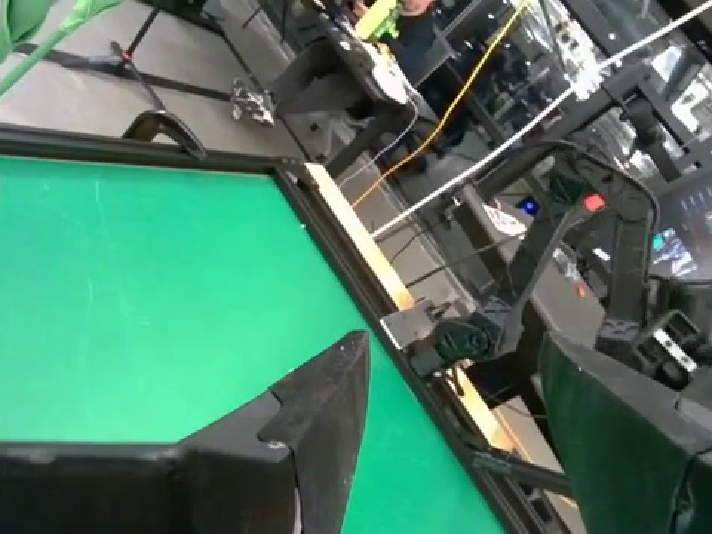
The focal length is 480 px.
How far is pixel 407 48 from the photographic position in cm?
267.2

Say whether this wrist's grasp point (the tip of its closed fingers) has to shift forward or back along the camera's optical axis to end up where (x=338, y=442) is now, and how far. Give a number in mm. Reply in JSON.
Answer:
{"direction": "back", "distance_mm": 28}

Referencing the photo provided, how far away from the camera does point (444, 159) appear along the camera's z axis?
3.625 metres

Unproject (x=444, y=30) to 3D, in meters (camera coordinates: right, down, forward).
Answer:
(0.603, -1.609, 3.231)

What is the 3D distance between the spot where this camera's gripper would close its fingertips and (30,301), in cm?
37.9

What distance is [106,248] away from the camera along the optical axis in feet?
1.494

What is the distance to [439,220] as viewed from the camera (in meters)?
1.106

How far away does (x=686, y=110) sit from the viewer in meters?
2.774

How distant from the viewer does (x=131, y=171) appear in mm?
538

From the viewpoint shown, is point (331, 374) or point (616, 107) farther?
point (616, 107)

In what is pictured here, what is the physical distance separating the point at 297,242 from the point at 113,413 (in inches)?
14.28

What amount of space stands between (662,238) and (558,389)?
1021 millimetres

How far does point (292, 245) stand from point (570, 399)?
0.611 meters

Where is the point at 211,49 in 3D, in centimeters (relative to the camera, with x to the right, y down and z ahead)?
(-82.2, -124.6, 283.7)

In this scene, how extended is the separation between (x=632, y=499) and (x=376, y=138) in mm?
2292

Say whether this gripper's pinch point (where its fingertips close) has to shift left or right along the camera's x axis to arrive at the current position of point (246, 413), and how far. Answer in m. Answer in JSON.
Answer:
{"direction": "left", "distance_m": 0.035}

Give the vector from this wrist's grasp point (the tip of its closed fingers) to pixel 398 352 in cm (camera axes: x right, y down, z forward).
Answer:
(4.1, 10.0, 56.5)

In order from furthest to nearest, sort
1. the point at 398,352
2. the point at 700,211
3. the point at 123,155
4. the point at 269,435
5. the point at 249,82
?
1. the point at 249,82
2. the point at 700,211
3. the point at 398,352
4. the point at 123,155
5. the point at 269,435

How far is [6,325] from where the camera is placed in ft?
1.177

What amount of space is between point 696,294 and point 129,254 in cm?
57.1

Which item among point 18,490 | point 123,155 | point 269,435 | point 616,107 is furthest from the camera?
point 616,107

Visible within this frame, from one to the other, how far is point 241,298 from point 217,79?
8.047 feet

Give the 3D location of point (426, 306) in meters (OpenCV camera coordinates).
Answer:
(0.121, 0.067, 0.809)

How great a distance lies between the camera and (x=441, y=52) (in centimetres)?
286.4

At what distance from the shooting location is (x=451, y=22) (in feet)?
10.480

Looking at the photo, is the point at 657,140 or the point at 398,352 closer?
the point at 398,352

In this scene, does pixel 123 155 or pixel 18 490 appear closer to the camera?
pixel 18 490
